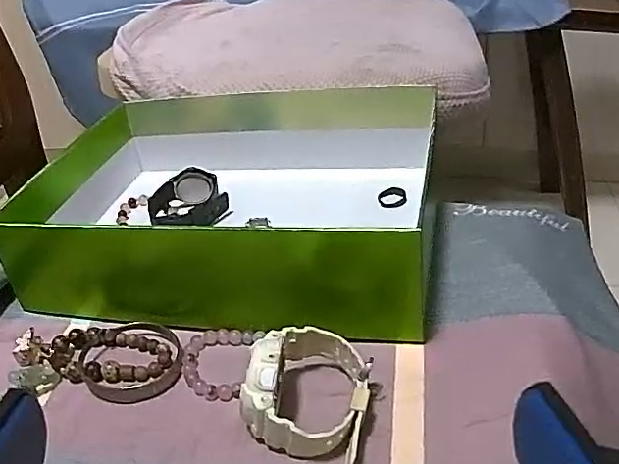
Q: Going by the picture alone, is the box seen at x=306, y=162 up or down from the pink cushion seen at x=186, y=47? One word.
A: down
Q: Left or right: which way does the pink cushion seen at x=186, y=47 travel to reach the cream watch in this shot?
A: right
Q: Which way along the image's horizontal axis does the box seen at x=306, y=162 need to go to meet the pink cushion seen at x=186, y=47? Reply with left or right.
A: left
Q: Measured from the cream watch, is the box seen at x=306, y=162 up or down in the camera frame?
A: up
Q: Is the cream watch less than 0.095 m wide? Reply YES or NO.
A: YES
